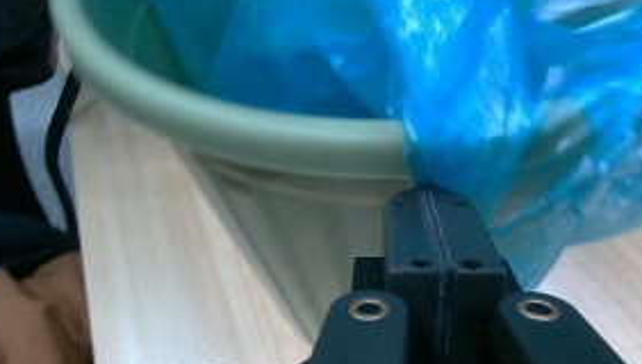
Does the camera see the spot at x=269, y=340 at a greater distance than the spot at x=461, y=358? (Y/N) Y.
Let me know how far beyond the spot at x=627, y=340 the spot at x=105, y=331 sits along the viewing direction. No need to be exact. 5 centimetres.
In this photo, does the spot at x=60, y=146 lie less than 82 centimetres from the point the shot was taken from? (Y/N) Y.
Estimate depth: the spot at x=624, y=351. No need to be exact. 25 centimetres.
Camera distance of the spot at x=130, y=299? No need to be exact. 31 centimetres.
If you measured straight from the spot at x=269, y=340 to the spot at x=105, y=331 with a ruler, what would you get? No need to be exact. 10 centimetres.
